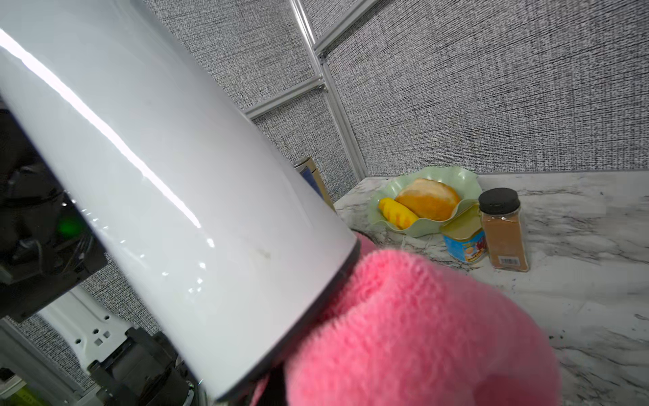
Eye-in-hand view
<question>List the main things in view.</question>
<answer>White cylindrical object, fuzzy pink item, green bowl with bread-like and yellow items, small can, black-lidded jar, marbled surface, grey partitions.</answer>
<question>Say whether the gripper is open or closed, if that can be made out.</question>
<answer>It can't be made out, because the gripper's fingers aren't clearly visible.</answer>
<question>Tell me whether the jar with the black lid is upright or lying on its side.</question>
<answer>The jar is standing upright with its lid on.</answer>
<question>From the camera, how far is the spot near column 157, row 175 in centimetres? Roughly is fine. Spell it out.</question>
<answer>six centimetres</answer>
